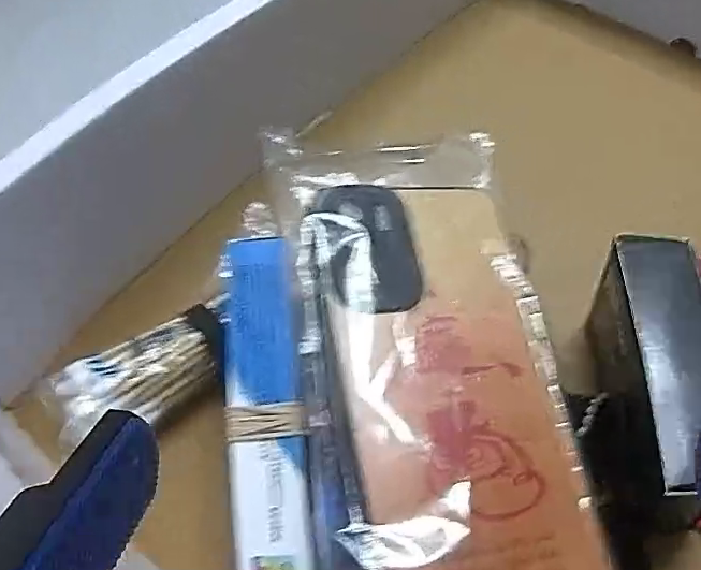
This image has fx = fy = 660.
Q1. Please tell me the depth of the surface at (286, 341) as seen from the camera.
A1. Maybe 21.1 centimeters.

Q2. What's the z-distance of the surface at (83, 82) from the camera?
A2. The camera is 129.6 centimeters from the surface at (83, 82).

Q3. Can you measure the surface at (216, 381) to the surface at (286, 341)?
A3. They're about 5.1 centimeters apart.

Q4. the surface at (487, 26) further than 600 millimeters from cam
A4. no

